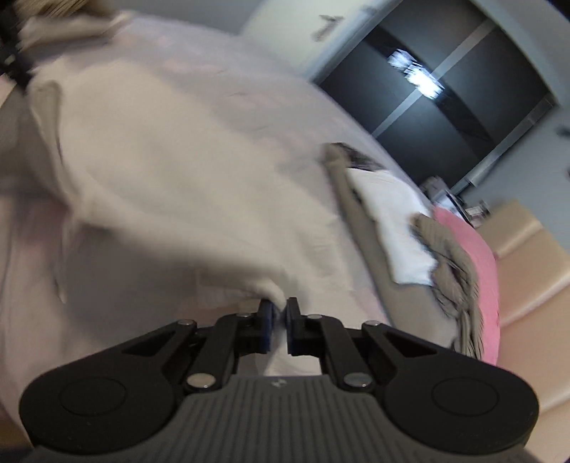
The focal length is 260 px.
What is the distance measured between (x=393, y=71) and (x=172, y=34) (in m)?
2.07

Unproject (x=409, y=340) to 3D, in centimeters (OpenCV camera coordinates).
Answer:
(4.1, 3.2, 7.4)

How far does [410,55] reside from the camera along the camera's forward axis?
1787mm

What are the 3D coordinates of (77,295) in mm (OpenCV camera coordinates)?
(-148, 41, 151)

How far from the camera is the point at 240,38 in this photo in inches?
48.86

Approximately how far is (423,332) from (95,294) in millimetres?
470

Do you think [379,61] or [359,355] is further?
[379,61]

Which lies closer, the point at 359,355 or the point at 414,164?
the point at 359,355

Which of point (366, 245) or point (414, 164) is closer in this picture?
point (366, 245)

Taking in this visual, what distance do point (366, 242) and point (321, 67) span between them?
2.36m

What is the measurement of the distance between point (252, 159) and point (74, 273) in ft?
0.89

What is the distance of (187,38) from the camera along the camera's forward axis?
71.9 centimetres

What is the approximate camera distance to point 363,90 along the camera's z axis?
2148 mm

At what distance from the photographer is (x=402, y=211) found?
536mm

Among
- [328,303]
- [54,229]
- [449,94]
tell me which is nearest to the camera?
[54,229]

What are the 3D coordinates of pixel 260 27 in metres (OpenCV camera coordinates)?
(-0.207, -2.222, 2.140)

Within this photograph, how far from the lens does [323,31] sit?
1955 millimetres

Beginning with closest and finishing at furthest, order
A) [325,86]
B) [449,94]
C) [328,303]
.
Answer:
[328,303] → [449,94] → [325,86]

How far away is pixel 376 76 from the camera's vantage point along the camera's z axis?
203.3cm

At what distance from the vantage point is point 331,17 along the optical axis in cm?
184.8

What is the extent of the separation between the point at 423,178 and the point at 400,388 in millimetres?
2683

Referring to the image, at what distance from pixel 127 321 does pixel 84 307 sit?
1.41 inches

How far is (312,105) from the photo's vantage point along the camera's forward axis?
102.9 cm
